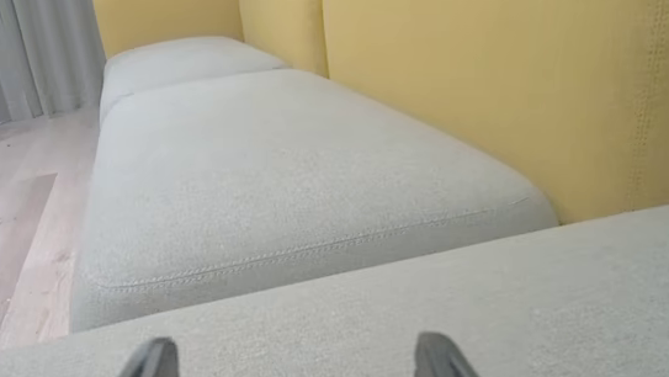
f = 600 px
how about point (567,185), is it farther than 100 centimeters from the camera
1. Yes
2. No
2

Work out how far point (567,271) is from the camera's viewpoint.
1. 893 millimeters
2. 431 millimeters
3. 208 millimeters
2

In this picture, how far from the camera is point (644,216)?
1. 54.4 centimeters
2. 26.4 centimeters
1

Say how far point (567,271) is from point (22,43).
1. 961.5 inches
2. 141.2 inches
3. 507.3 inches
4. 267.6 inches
2

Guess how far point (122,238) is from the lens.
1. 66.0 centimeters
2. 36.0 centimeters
1

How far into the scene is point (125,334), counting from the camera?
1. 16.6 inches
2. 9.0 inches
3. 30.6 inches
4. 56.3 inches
1

